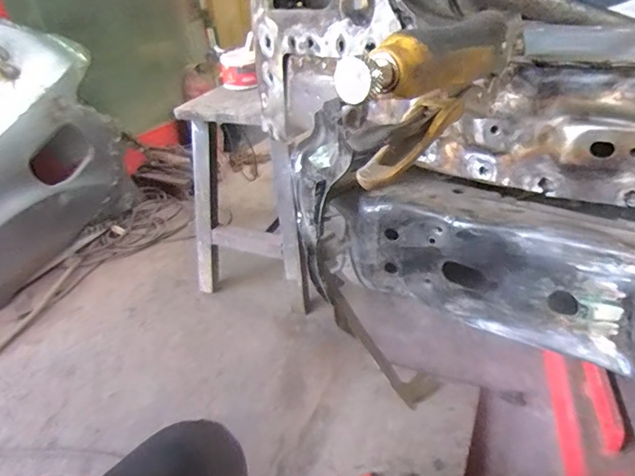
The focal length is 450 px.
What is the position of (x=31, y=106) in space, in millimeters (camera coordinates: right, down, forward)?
(-929, -428, 1471)

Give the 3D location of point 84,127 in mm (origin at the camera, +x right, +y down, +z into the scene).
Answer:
(-809, -382, 1574)

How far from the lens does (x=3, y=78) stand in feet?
4.702

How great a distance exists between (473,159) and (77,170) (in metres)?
1.515

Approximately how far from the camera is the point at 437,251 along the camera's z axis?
0.424 meters

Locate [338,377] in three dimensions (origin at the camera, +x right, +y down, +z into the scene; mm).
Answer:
(53, 354, 1149)

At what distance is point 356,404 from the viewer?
1.041m

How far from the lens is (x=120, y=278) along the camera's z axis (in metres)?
1.527

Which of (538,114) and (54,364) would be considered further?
(54,364)

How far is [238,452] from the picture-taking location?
52.3 centimetres

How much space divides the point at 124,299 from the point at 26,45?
0.897 meters

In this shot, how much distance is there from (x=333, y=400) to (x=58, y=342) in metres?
0.805

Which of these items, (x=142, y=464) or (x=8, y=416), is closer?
(x=142, y=464)

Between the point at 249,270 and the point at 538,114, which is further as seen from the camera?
the point at 249,270

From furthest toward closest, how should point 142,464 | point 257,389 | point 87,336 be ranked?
point 87,336 > point 257,389 > point 142,464

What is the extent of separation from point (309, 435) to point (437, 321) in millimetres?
493

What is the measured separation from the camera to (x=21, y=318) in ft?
4.503

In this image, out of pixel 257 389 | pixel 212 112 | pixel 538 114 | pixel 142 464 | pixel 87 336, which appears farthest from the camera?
pixel 87 336

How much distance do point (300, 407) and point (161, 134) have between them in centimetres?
151.1

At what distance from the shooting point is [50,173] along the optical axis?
4.952 feet

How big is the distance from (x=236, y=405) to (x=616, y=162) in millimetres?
983

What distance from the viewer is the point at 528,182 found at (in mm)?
361

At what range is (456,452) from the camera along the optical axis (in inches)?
35.35
